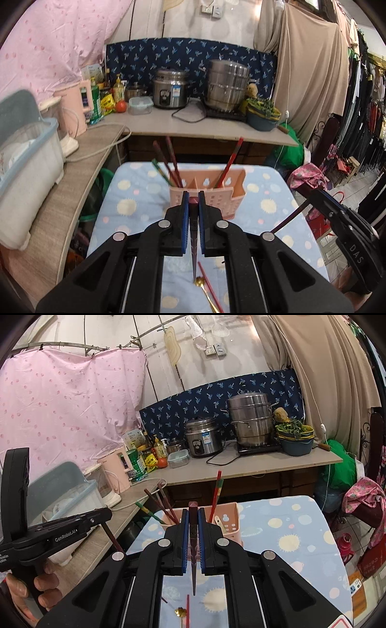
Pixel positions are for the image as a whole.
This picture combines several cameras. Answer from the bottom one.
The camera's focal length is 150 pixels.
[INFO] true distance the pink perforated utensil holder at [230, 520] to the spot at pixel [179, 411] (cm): 111.5
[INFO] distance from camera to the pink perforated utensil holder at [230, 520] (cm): 36.3
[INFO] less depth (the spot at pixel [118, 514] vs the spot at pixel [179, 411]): spot at pixel [118, 514]
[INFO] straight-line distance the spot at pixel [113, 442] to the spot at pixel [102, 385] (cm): 49.4
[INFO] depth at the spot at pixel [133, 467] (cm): 95.1
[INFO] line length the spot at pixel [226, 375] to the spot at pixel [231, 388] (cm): 19.4
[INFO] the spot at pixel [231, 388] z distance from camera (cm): 101.3
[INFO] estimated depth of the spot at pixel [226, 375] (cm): 106.0
